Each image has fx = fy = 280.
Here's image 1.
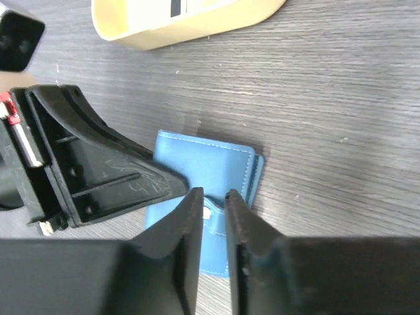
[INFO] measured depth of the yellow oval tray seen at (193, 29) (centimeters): 22
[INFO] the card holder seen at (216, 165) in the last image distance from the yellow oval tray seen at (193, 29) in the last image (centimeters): 11
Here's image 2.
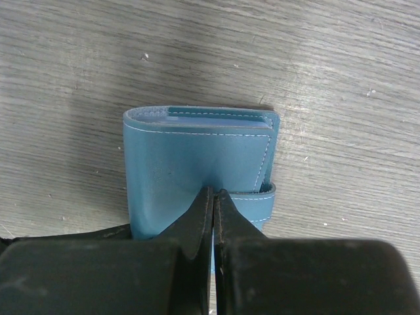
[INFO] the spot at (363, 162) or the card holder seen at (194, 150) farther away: spot at (363, 162)
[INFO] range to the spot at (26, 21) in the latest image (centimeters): 13
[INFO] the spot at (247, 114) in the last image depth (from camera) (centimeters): 15
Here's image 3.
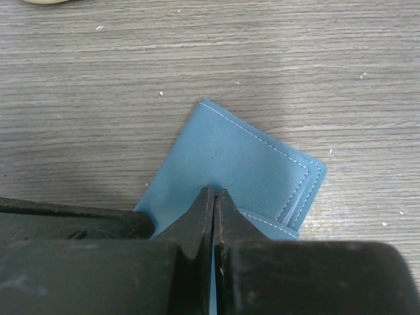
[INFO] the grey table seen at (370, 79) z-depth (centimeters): 16
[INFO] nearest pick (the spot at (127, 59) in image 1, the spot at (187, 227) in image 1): spot at (187, 227) in image 1
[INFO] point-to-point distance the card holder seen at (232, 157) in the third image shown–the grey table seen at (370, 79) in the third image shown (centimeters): 9
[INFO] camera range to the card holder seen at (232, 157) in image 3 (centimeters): 15
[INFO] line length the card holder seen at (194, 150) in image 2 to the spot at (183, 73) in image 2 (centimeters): 4
